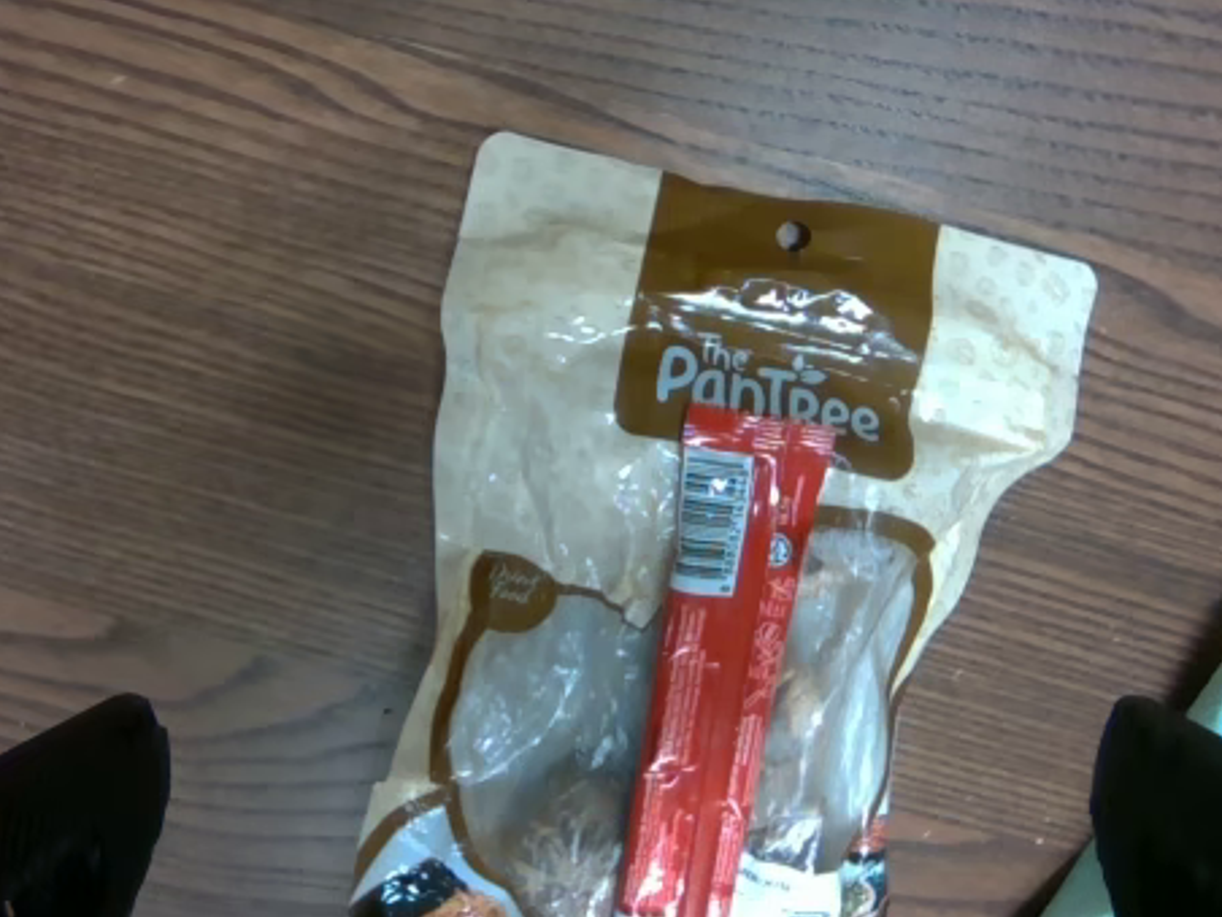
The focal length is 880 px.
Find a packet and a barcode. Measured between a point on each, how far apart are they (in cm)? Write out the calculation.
Packet: pixel (652, 290), depth: about 20.3 cm
Barcode: pixel (717, 472), depth: about 19.6 cm
Difference across the image: about 4.4 cm
Depth difference = 20.3 - 19.6 = 0.7 cm
Distance = sqrt(difference across the image^2 + depth difference^2) = sqrt(4.4^2 + 0.7^2) = 4.5 cm
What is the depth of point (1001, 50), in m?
0.207
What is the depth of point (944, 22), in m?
0.206
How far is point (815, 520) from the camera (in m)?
0.202
